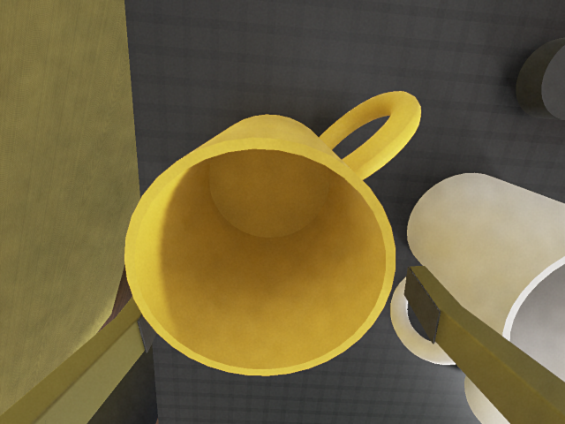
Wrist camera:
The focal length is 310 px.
Identify whichever of the point at (x=3, y=403) and the point at (x=226, y=125) lies farther from the camera. -> the point at (x=3, y=403)
Identify whichever of the point at (x=157, y=58) and the point at (x=48, y=225) lies farther from the camera. -> the point at (x=48, y=225)
Identify whichever of the mug near (x=269, y=242) and the point at (x=282, y=4) lies farther from the camera. -> the mug near (x=269, y=242)
